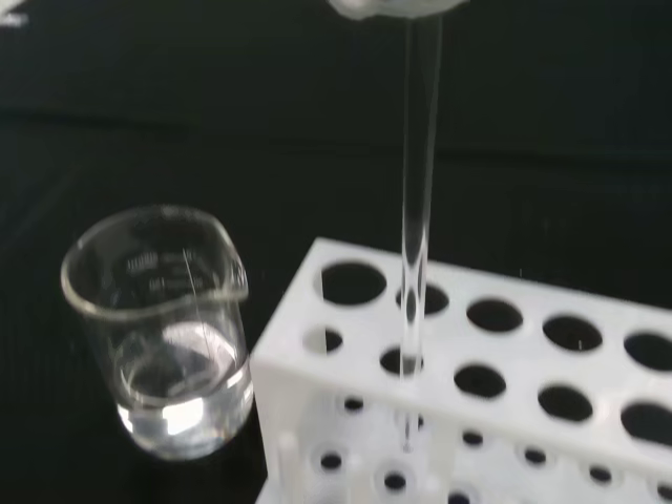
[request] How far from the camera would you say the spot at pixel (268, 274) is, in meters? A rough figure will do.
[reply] 0.40 m
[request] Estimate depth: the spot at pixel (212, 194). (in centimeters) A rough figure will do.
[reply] 46 cm
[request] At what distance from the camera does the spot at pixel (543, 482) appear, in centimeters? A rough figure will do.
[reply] 29 cm
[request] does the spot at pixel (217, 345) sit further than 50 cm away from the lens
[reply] nope
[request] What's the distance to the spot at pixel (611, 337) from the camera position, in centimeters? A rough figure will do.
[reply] 24 cm
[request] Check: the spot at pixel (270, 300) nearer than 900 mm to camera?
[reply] yep
